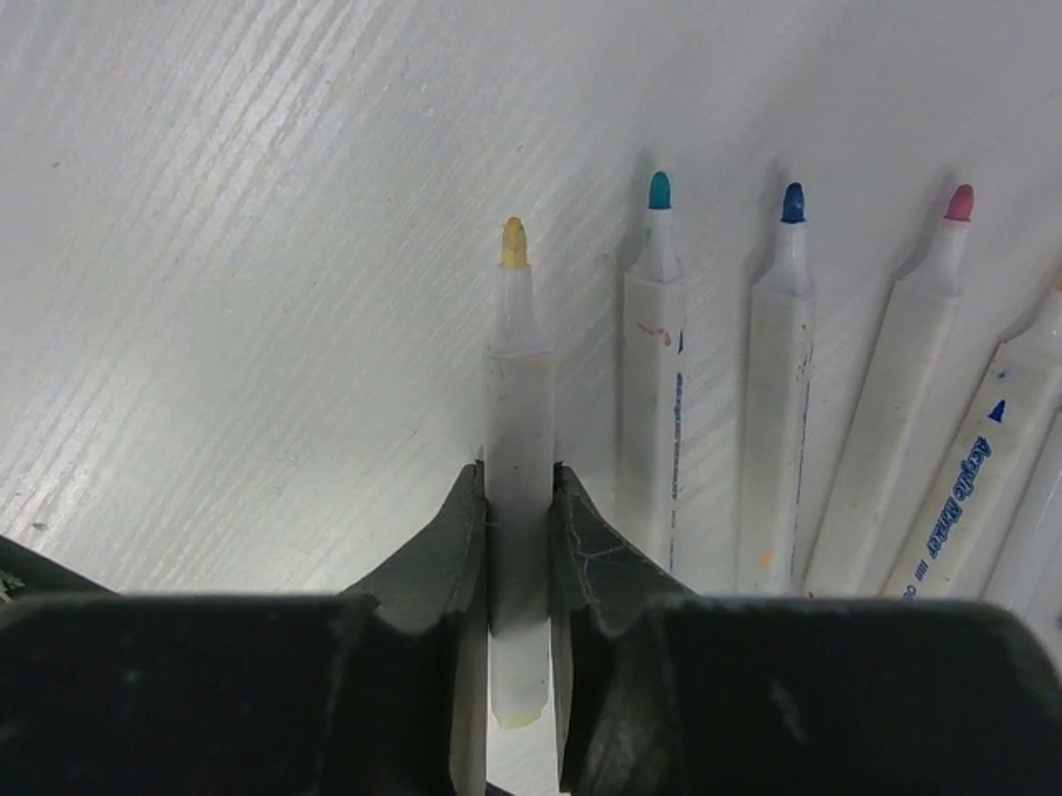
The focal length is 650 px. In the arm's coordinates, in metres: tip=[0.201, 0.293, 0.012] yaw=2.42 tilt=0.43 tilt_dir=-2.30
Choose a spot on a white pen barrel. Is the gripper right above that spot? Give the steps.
White pen barrel: at (780, 319)
Going straight down, the gripper lands at: (522, 473)
Error right in the picture ~ 0.052 m
Error up in the picture ~ 0.038 m
Picture right, in the arm's axes = (cos(yaw), sin(yaw)) = (cos(2.42), sin(2.42)) = (-0.751, 0.661)
Picture up, in the arm's axes = (-sin(yaw), cos(yaw)) = (-0.661, -0.751)
Move = error right * picture right + error up * picture up = 0.052 * (-0.751, 0.661) + 0.038 * (-0.661, -0.751) = (-0.064, 0.006) m
Goal = tip + move = (0.201, 0.293) + (-0.064, 0.006) = (0.137, 0.299) m
Distance to move = sqrt((-0.064)**2 + 0.006**2) = 0.064 m
Lined up (within 0.02 m)? 0.064 >= 0.02, so no
